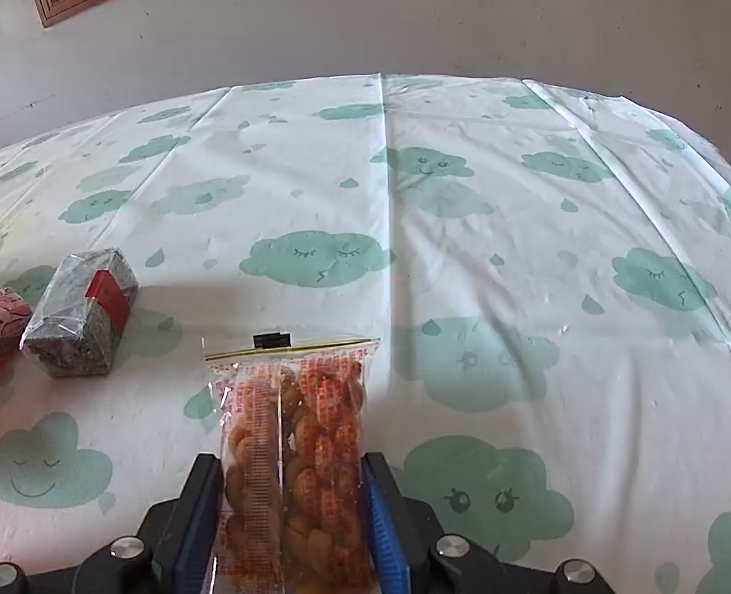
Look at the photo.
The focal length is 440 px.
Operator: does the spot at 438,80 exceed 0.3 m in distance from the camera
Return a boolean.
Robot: true
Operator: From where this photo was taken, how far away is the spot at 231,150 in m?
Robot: 0.318 m
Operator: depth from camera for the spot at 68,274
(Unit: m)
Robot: 0.168 m
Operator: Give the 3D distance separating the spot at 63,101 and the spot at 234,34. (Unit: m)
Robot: 0.642 m
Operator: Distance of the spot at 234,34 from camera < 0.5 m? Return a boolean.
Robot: false
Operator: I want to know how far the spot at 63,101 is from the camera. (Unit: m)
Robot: 1.069 m
